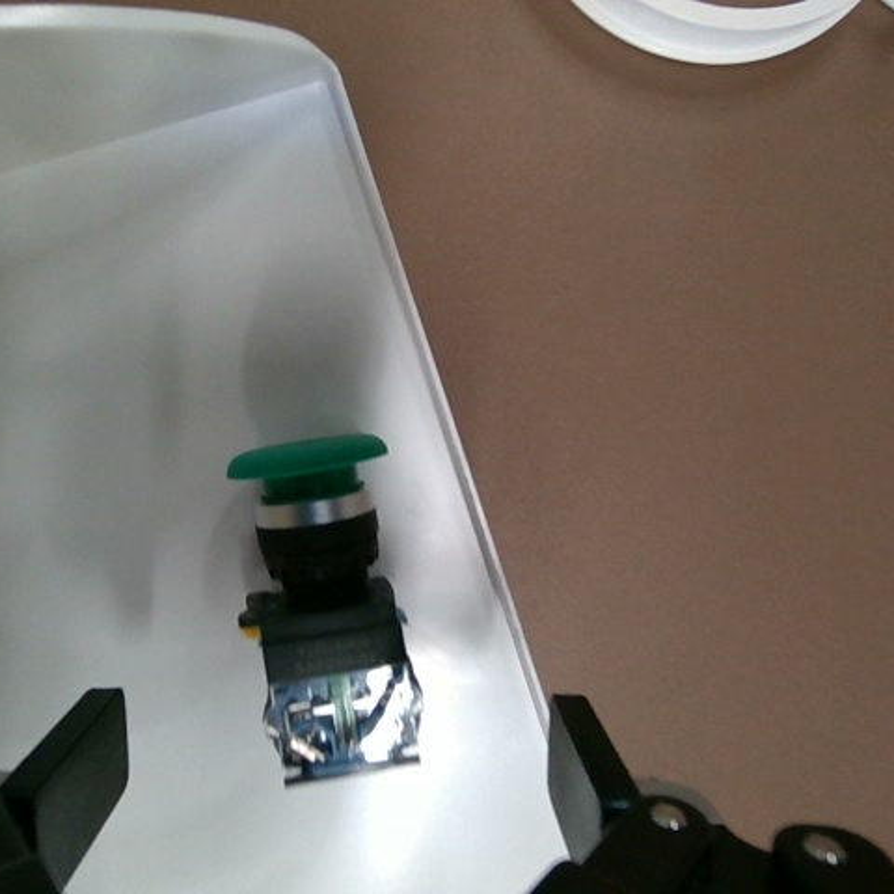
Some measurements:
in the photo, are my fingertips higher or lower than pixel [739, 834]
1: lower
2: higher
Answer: 2
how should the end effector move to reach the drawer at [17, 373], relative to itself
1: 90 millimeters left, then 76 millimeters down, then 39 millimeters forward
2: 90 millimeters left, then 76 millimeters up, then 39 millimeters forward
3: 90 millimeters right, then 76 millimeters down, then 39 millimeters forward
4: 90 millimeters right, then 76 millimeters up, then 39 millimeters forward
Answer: 2
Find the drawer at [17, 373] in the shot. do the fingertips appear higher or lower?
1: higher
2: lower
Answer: 2
